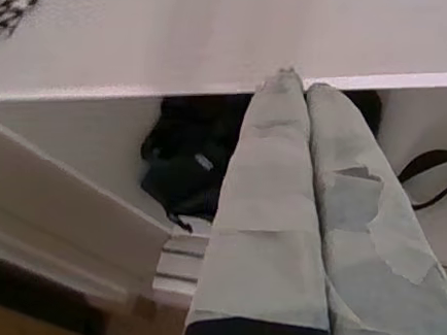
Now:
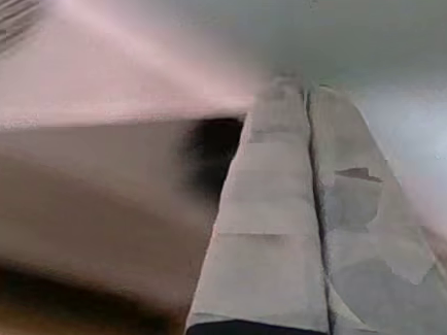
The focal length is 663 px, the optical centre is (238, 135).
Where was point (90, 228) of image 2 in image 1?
[54, 209]
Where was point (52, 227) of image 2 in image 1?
[20, 202]
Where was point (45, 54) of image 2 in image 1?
[57, 32]
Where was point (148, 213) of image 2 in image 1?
[107, 203]
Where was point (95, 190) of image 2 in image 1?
[63, 173]
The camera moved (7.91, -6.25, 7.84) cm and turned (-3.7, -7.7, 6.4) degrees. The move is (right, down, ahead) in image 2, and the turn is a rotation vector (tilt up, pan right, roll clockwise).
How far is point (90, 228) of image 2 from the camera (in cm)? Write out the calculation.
In image 1: (54, 209)
Lens distortion: small
With the camera's turn undone = (54, 209) rotated by (3.7, 7.7, -6.4) degrees = (154, 179)
Shift in x = 154 − 90 = 64 px
Pixels from centre = 154 − 238 = -84 px
Depth = (focal length × move right − pixels from centre × move ahead) / shift = (663 × 7.91 − (-84) × 7.84) / 64 = (5244.33 − (-658.56)) / 64 = 5902.89 / 64 = 92.2 cm
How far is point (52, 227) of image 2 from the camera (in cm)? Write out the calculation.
In image 1: (20, 202)
Lens distortion: small
With the camera's turn undone = (20, 202) rotated by (3.7, 7.7, -6.4) degrees = (122, 176)
Shift in x = 122 − 52 = 70 px
Pixels from centre = 122 − 238 = -116 px
Depth = (focal length × move right − pixels from centre × move ahead) / shift = (663 × 7.91 − (-116) × 7.84) / 70 = (5244.33 − (-909.44)) / 70 = 6153.77 / 70 = 87.9 cm
